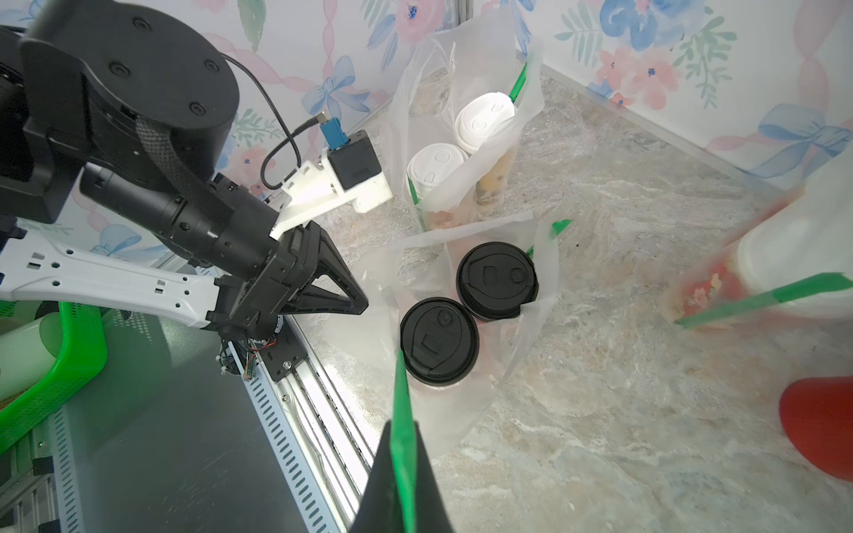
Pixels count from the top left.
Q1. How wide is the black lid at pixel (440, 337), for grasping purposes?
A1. roughly 8.4 centimetres

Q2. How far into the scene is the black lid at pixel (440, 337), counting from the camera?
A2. Close to 31.9 centimetres.

